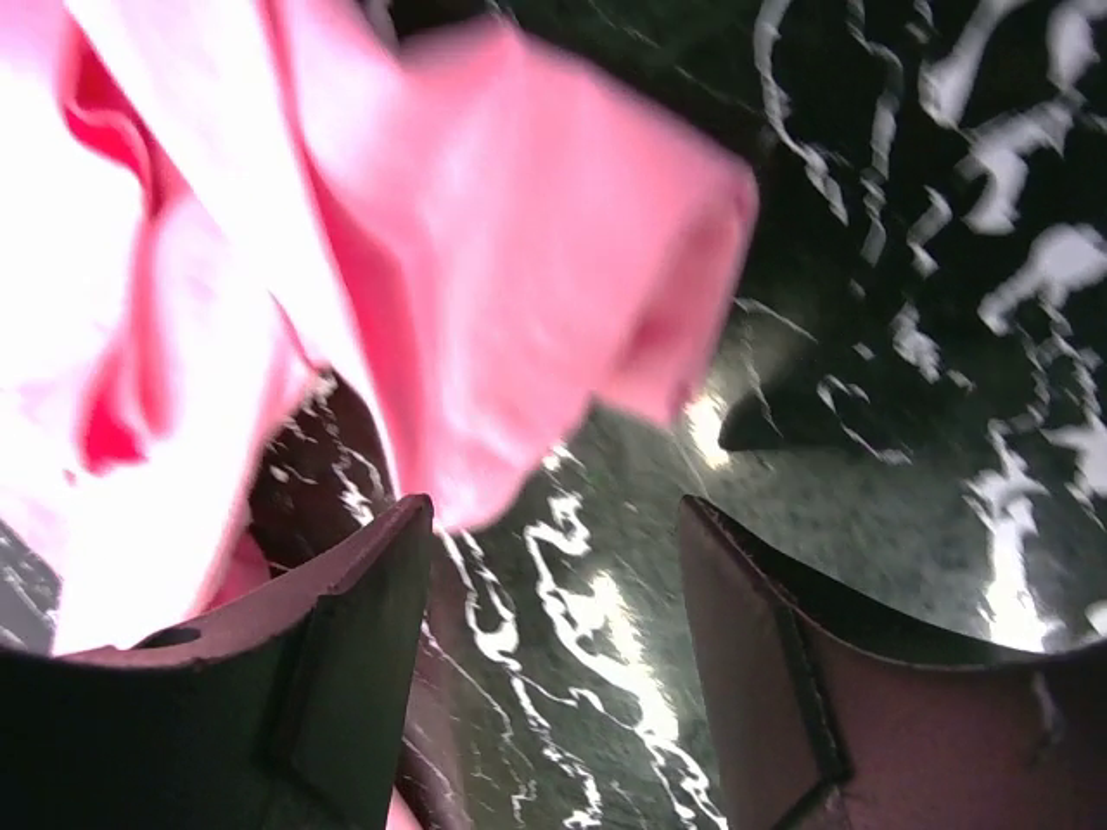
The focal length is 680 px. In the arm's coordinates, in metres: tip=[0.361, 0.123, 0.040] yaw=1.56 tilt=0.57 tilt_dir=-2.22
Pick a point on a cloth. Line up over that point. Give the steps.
Cloth: at (255, 199)
Spot straight below the gripper: (608, 443)
Gap right in the image ≈ -0.066 m
Gap up in the image ≈ 0.061 m
Image right, in the arm's axes = (cos(yaw), sin(yaw)) = (cos(1.56), sin(1.56)) = (0.011, 1.000)
Image up, in the arm's axes = (-sin(yaw), cos(yaw)) = (-1.000, 0.011)
Move = gap right * image right + gap up * image up = -0.066 * (0.011, 1.000) + 0.061 * (-1.000, 0.011) = (-0.062, -0.065) m
Goal = tip + move = (0.361, 0.123) + (-0.062, -0.065) = (0.299, 0.058) m
Length of the move = sqrt((-0.062)^2 + (-0.065)^2) = 0.090 m
Lined up before the move (within 0.02 m)? 0.090 >= 0.02, so no
